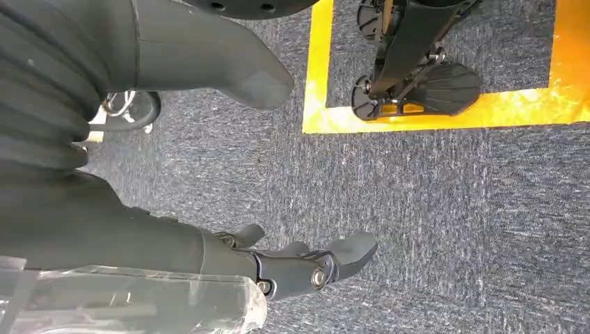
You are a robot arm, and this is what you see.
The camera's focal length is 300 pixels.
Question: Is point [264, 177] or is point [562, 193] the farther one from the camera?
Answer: That's point [264, 177].

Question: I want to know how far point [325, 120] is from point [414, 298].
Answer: Close to 40.5 cm.

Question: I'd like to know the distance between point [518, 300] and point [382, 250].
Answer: Around 22.0 cm, point to point.

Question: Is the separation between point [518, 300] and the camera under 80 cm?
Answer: Yes

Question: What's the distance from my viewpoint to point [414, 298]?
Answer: Around 54.4 cm.

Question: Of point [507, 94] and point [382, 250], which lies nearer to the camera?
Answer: I'd say point [507, 94].

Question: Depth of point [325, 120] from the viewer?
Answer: Around 69.0 cm.

